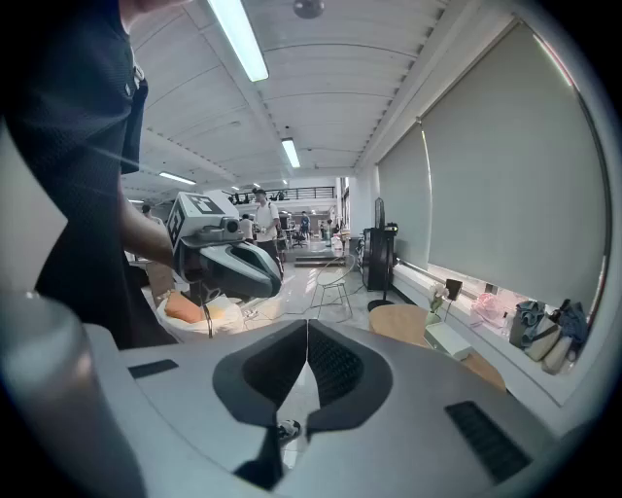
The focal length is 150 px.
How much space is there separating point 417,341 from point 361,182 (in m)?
4.228

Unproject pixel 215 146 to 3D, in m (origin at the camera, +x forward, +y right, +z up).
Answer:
(2.417, -2.012, 2.126)

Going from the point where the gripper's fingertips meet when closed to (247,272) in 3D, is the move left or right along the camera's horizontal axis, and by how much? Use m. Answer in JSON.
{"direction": "left", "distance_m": 0.067}

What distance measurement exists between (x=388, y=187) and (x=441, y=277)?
209.5 centimetres

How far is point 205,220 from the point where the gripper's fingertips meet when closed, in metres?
0.191

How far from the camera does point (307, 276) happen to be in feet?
10.979

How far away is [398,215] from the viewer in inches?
95.41

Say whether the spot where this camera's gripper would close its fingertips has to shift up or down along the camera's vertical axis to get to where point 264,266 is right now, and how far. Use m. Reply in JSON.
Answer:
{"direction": "up", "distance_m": 0.027}

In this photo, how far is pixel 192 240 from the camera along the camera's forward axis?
0.170 metres

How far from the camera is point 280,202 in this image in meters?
4.977

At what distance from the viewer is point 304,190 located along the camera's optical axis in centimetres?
502.7

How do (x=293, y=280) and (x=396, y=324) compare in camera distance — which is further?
(x=293, y=280)

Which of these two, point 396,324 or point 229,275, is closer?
point 229,275

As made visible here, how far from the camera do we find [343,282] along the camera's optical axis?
64.46 inches

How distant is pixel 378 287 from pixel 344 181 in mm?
3772

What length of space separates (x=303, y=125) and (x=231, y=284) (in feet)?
9.978

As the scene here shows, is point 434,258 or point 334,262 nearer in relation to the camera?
point 434,258

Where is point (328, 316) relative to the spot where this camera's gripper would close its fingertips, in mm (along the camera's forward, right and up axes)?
(1651, 244, -839)

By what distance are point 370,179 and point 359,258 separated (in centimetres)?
197.1

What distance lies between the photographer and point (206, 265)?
6.55 inches

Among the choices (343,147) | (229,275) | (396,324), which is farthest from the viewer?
(343,147)

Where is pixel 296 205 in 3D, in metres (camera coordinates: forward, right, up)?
(5.013, -0.473, 1.441)

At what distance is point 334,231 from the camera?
16.513 ft

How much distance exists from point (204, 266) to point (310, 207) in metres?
5.057

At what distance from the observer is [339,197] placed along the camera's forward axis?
480.0 cm

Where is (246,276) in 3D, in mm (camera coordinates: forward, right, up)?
(160, -74, -35)

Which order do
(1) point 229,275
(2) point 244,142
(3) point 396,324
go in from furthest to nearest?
(2) point 244,142 → (3) point 396,324 → (1) point 229,275
